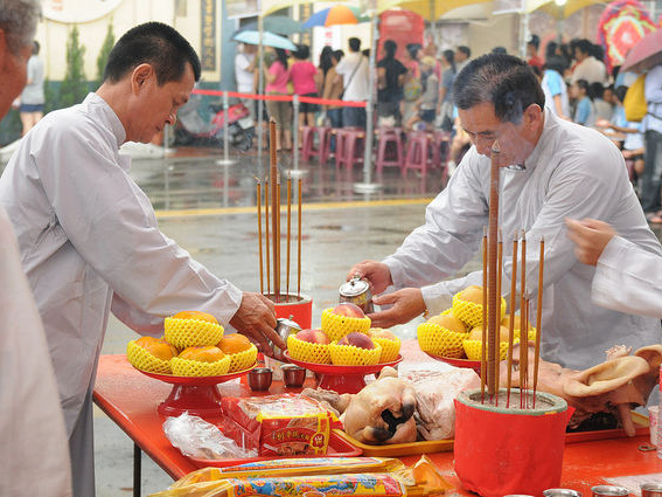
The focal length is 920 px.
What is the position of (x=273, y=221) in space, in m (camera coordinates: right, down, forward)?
(-0.14, -0.07, 2.32)

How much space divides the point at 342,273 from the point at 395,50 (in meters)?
6.90

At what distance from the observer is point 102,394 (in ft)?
7.15

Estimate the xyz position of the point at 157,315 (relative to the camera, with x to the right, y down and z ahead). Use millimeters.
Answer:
(-420, 161, 2222)

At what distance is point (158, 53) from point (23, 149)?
414 millimetres

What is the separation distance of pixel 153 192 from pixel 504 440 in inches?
407

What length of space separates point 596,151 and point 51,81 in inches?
518

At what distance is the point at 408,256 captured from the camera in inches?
113

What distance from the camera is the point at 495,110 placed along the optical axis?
7.91ft

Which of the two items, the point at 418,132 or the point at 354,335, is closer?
the point at 354,335

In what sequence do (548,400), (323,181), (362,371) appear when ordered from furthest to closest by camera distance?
(323,181), (362,371), (548,400)

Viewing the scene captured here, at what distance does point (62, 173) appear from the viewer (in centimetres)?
214

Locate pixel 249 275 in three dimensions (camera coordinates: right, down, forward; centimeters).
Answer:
(-60, 20, 677)

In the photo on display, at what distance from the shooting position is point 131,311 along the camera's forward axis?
2.42 m

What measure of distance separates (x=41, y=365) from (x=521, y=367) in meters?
0.79

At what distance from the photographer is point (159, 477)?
3.60 m

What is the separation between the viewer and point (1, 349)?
3.32ft

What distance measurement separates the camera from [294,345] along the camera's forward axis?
6.91 feet

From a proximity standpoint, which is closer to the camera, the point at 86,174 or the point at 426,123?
the point at 86,174

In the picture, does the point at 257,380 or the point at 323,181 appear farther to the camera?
the point at 323,181

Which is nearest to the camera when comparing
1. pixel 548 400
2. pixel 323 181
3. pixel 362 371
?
pixel 548 400

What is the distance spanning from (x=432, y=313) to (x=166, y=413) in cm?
83

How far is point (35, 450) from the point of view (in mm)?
1034
